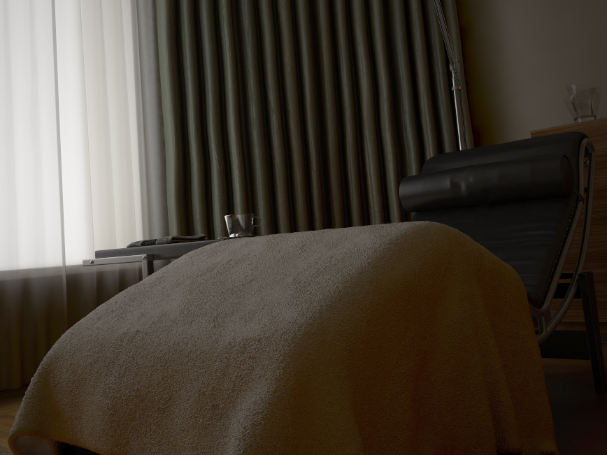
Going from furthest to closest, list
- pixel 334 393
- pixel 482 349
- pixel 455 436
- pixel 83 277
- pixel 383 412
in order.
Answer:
1. pixel 83 277
2. pixel 482 349
3. pixel 455 436
4. pixel 383 412
5. pixel 334 393

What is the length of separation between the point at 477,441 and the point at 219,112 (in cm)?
217

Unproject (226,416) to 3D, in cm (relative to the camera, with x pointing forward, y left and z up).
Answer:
(83, 10, -25)

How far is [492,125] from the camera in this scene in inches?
126

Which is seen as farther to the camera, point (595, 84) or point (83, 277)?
point (595, 84)

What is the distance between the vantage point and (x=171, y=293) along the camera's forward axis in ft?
3.76

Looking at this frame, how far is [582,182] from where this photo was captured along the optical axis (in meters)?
1.97

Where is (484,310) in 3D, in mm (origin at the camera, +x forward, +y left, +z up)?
(1177, -340, -155)

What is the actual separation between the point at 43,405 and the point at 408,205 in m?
1.43

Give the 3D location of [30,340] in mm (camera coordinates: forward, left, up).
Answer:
(2430, 1061, -438)

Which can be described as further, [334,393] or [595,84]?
[595,84]

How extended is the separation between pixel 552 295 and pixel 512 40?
1932 millimetres

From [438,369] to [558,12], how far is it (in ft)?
8.34

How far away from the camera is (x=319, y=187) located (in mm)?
2989

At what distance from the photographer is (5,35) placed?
237cm

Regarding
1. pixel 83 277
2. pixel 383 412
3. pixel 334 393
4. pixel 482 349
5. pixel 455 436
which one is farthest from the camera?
pixel 83 277

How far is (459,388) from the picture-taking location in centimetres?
107

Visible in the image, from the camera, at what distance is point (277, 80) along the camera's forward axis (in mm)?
2970

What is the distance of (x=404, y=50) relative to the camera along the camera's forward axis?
304 cm

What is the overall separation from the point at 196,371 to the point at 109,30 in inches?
91.7

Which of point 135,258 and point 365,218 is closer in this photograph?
point 135,258

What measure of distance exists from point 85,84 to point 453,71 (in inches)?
62.6

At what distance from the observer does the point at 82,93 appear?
8.61 feet
